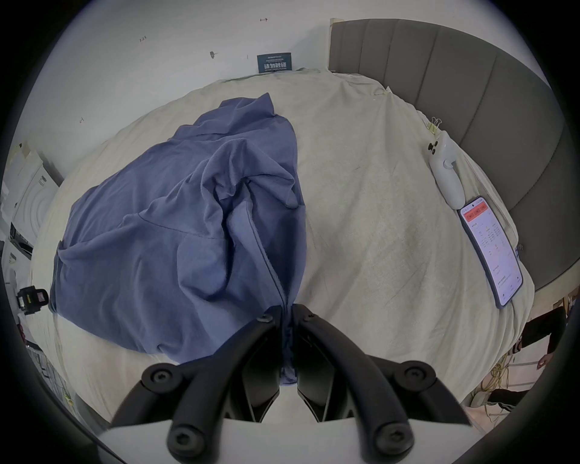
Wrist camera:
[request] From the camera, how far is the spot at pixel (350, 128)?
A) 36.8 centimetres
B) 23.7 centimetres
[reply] B)
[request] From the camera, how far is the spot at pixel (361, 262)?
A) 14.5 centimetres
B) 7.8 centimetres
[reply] A)
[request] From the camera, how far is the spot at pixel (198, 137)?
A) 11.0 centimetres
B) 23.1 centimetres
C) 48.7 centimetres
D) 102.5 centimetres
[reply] B)
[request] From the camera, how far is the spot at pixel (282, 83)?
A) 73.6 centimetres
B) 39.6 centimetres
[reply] B)
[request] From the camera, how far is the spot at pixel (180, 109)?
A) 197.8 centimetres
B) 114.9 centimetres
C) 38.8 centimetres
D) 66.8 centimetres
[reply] C)
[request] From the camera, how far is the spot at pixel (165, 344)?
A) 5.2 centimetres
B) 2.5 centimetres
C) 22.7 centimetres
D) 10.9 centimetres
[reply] D)
